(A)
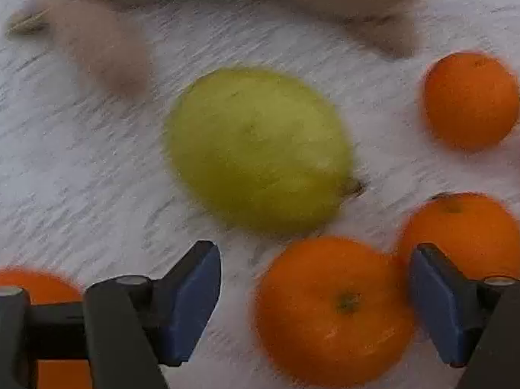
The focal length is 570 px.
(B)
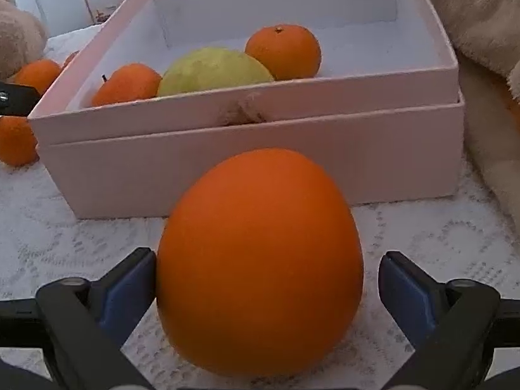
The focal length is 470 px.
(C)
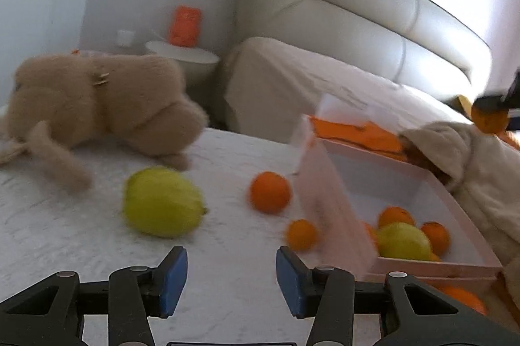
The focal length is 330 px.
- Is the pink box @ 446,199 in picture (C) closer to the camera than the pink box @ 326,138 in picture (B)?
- No
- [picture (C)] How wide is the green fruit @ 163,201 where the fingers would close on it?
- About 2.6 inches
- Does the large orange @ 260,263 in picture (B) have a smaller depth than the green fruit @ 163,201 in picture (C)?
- Yes
